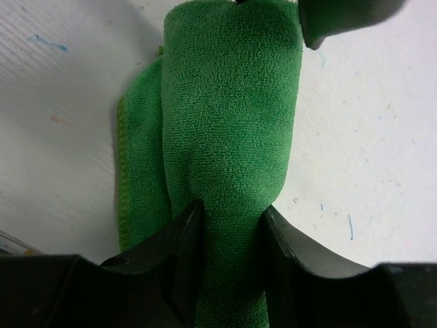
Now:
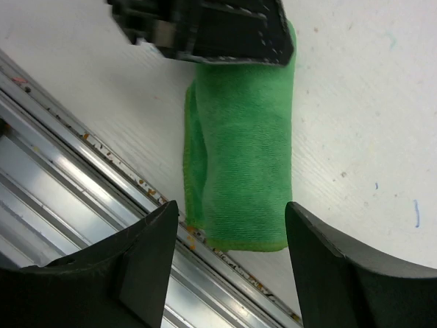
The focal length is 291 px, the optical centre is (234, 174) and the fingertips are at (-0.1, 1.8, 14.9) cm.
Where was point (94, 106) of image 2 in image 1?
out of view
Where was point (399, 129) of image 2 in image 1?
[333, 147]
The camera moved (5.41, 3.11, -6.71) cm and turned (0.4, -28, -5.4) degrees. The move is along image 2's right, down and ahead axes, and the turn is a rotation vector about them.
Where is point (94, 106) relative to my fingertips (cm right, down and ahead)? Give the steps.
Same point in image 1: out of view, so can't triangulate
Depth ≈ 22.9 cm
Right of the camera = (x - centre x) × depth / focal length = (94 - 234) × 22.9 / 291 = -11.0 cm
Down from the camera = (y - centre y) × depth / focal length = (106 - 174) × 22.9 / 291 = -5.4 cm
Offset = (right, down, depth) - fingertips = (-11.0, -5.4, 22.9) - (-0.1, 1.8, 14.9) = (-10.9, -7.2, 8.0) cm
Would closing now pinch that exact spot? no
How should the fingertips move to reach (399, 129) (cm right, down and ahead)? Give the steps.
Same point in image 1: (333, 147)
Lens distortion: small
With the camera's turn undone = (333, 147) rotated by (-0.4, 28, 5.4) degrees = (547, 161)
Disparity in x = 547 - 399 = 148 px
Pixels from centre = 547 - 234 = 313 px
Depth = (focal length × move right - pixels from centre × move ahead) / disparity = (291 × 5.41 - 313 × (-6.71)) / 148 = (1574.31 - (-2100.23)) / 148 = 3674.54 / 148 = 24.8 cm
Right of the camera ≈ 14.3 cm
Down from the camera ≈ -3.9 cm
Offset = (right, down, depth) - fingertips = (14.3, -3.9, 24.8) - (-0.1, 1.8, 14.9) = (14.4, -5.7, 9.9) cm
Would closing now pinch that exact spot? no
